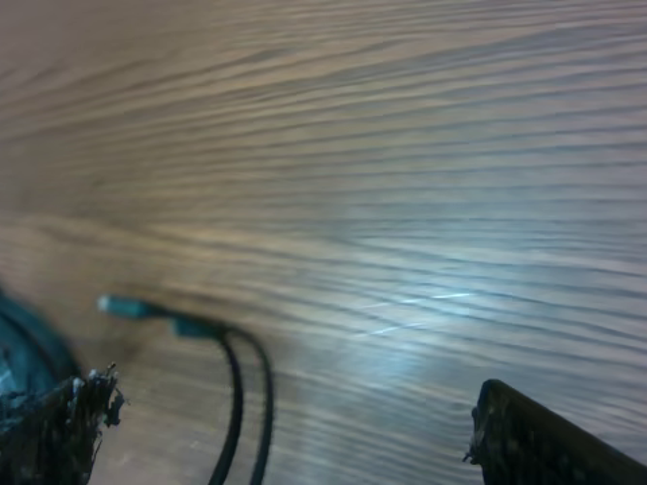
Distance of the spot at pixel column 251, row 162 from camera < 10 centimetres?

nope

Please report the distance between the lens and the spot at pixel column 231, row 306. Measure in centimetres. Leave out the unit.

23.8

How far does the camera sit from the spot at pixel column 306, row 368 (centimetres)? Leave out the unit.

22.1

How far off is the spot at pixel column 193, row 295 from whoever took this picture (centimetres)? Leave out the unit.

24.5

